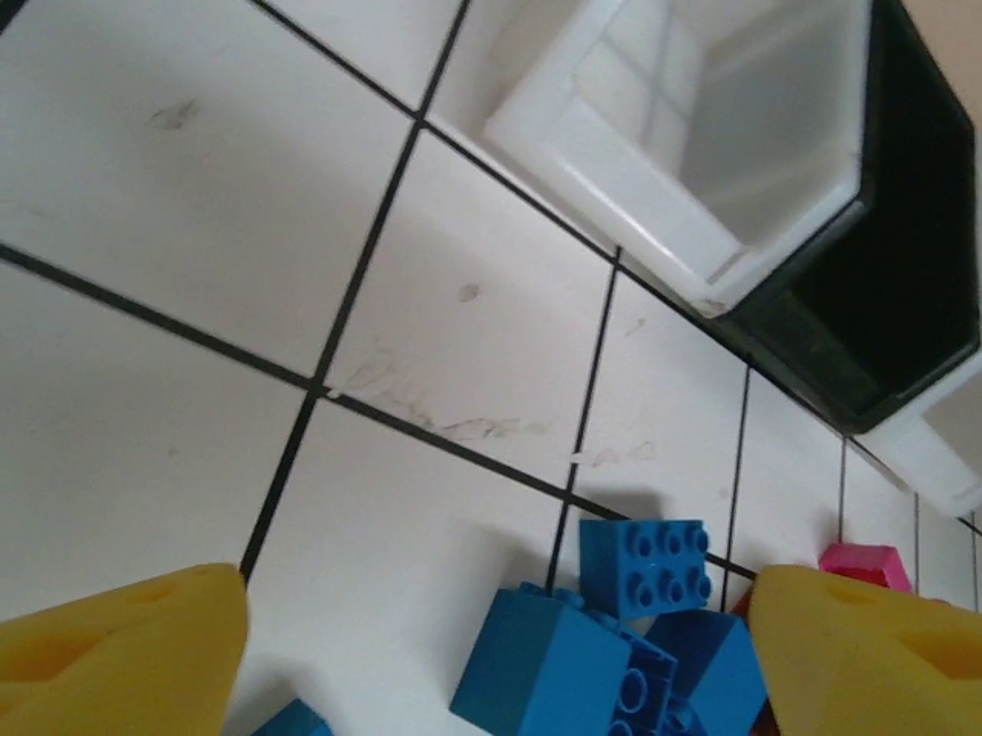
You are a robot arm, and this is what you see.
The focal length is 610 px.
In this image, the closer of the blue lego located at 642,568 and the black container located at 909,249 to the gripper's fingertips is the blue lego.
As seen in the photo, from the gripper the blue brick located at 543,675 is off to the right.
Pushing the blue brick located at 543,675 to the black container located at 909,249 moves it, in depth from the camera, farther
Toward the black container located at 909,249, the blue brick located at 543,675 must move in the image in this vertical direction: up.
